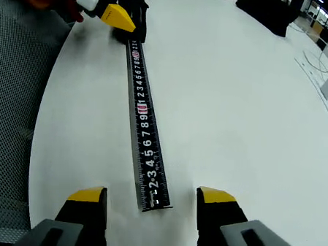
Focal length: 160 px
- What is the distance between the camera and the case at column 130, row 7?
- about 18.8 centimetres
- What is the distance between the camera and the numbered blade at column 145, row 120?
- about 15.7 centimetres
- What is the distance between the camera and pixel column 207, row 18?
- about 32.3 centimetres
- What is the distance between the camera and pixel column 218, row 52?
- about 24.7 centimetres
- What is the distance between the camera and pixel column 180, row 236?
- about 11.7 centimetres
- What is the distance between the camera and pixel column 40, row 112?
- about 16.3 centimetres
